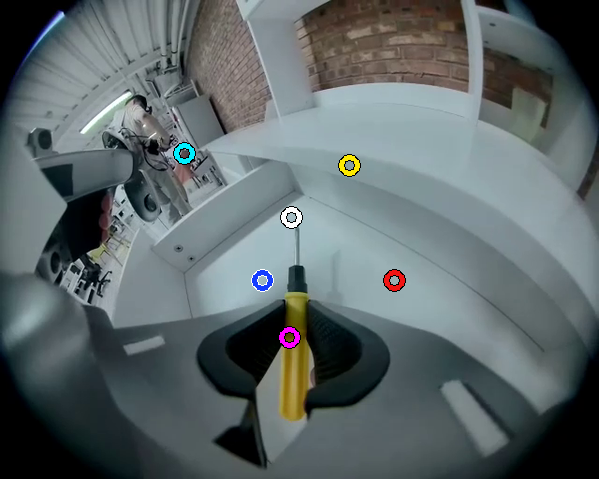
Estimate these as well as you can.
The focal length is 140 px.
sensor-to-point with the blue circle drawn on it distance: 19.0cm.
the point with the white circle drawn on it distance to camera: 25.3cm.
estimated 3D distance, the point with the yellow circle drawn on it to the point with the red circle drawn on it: 14.5cm.
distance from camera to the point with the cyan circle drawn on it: 214.8cm.
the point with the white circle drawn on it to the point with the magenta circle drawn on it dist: 19.3cm.
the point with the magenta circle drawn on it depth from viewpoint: 9.4cm.
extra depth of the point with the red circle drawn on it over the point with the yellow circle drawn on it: 7.1cm.
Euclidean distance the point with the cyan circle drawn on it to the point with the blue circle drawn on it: 343.4cm.
